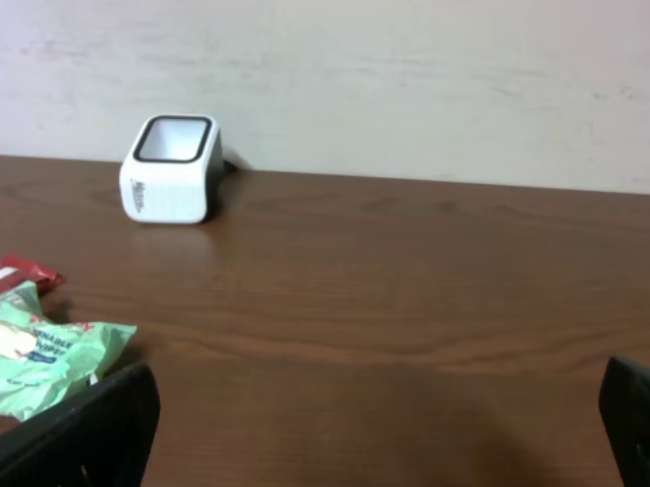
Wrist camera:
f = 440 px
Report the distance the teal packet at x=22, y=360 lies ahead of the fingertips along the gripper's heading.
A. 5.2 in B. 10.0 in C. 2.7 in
A
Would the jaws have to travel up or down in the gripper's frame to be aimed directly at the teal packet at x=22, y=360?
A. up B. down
B
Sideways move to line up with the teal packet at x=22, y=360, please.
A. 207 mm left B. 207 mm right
A
